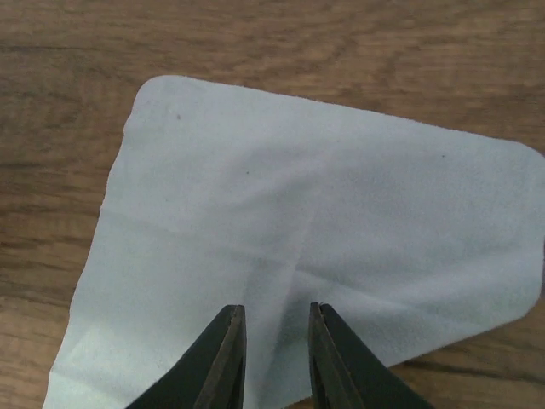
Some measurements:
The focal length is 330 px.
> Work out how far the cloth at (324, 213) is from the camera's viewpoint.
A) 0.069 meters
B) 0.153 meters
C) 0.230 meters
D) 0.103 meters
D
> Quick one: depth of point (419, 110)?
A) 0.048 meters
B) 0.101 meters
B
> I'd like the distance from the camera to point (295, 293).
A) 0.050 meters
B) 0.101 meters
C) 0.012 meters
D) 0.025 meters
B
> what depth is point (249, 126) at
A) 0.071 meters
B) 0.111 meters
B
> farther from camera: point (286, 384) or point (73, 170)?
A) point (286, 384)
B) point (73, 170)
B
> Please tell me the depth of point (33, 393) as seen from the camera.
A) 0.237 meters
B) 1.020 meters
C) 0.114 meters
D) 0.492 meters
C
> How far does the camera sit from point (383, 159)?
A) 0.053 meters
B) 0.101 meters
B
